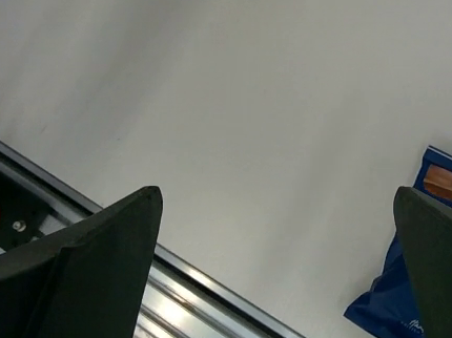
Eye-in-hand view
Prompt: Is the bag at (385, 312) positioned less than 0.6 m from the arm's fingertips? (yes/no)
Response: Yes.

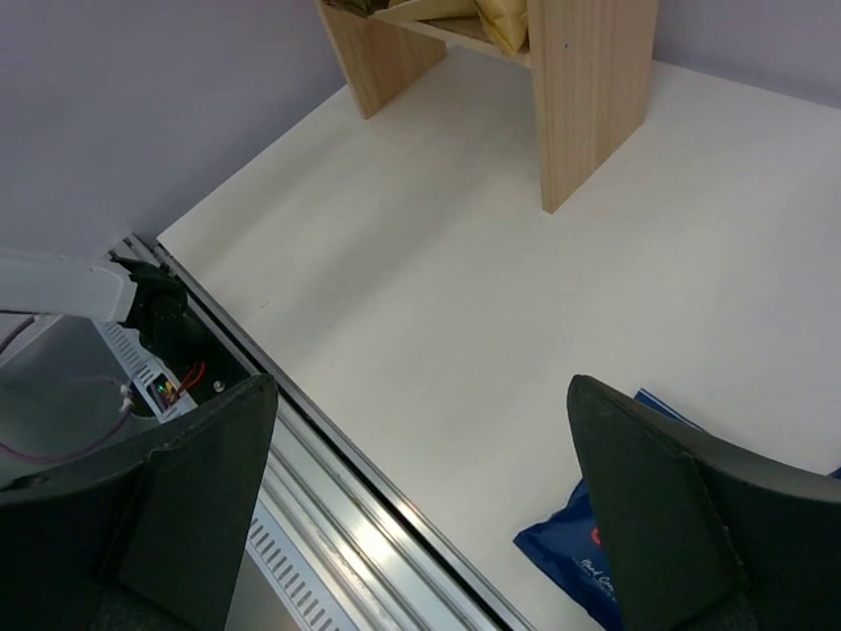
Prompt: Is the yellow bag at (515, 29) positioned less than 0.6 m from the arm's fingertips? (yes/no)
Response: Yes.

